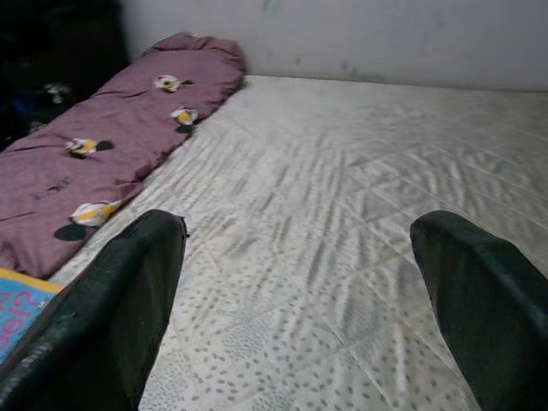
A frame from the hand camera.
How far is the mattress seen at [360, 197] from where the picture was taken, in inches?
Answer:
approximately 29.2 in
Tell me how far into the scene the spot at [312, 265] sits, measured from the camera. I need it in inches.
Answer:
approximately 23.2 in
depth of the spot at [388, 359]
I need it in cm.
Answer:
approximately 45.4 cm
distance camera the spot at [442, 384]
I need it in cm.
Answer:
approximately 42.8 cm
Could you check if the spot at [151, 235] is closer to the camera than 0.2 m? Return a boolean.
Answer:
true
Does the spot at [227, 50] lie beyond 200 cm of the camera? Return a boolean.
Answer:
false
